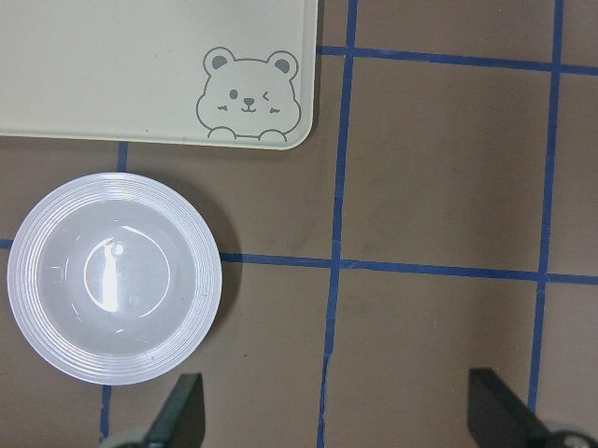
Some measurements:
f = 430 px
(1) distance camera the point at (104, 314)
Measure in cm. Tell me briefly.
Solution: The camera is separated from the point at (104, 314) by 47.3 centimetres.
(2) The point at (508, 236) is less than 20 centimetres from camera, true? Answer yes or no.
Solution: no
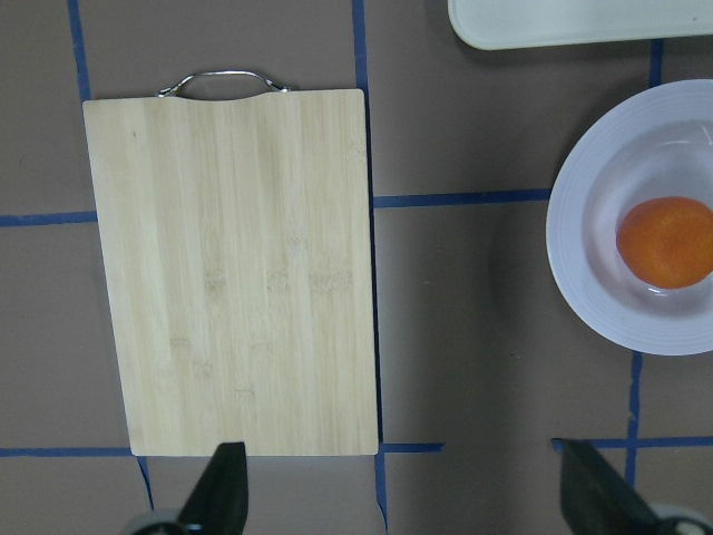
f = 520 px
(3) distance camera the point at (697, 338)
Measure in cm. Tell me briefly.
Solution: The camera is separated from the point at (697, 338) by 44.4 centimetres.
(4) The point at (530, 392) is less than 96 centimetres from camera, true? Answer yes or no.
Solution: yes
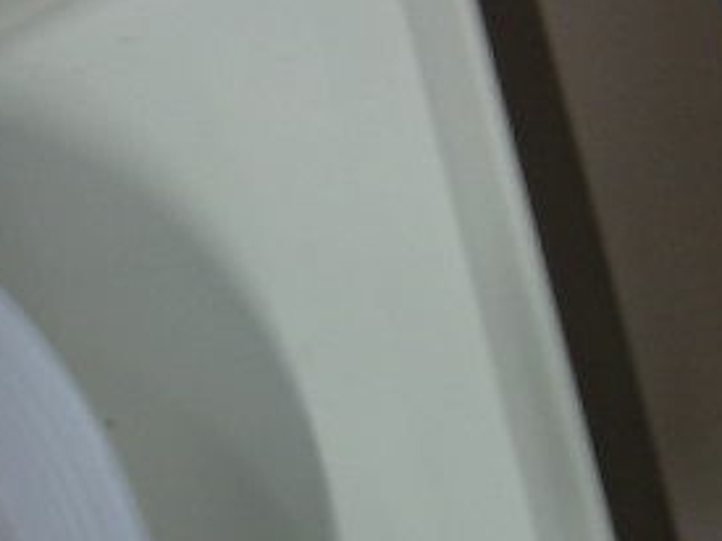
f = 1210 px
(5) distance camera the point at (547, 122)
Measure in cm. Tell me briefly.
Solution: The camera is separated from the point at (547, 122) by 20.8 centimetres.
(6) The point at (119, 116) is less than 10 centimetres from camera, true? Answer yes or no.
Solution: no
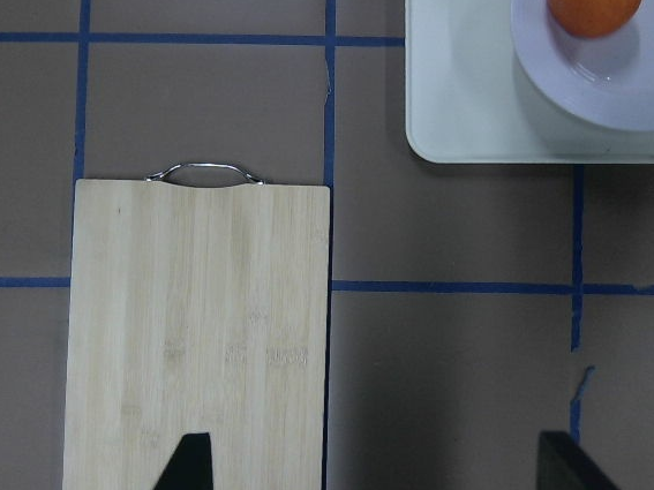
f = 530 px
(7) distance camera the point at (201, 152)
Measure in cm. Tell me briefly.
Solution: The camera is separated from the point at (201, 152) by 51.9 centimetres.
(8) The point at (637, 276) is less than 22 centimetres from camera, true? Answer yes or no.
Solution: no
